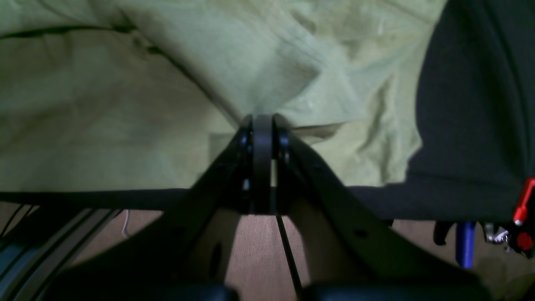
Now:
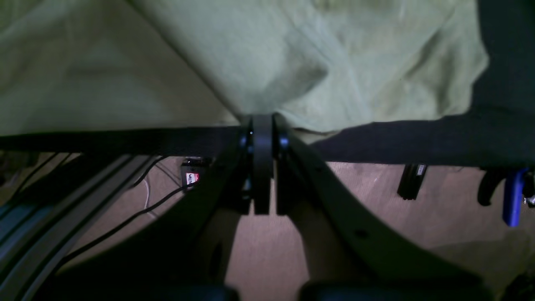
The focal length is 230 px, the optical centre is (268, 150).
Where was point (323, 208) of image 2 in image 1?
on the gripper
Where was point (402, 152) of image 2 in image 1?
hidden
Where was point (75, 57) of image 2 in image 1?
[76, 132]
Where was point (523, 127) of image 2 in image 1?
[455, 193]
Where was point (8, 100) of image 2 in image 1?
[12, 163]
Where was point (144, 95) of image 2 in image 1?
[133, 163]
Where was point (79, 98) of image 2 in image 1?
[76, 164]
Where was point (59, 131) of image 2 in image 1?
[54, 190]
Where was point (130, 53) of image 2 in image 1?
[124, 130]
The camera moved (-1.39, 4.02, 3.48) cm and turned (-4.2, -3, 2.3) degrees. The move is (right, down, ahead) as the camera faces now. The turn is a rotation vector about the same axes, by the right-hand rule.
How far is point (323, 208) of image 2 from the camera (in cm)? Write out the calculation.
Same point in image 1: it moves with the camera, so can't triangulate
Depth ≈ 6.4 cm
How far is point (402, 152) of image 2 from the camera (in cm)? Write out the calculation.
Same point in image 1: hidden, so can't triangulate
Depth ≈ 20.2 cm
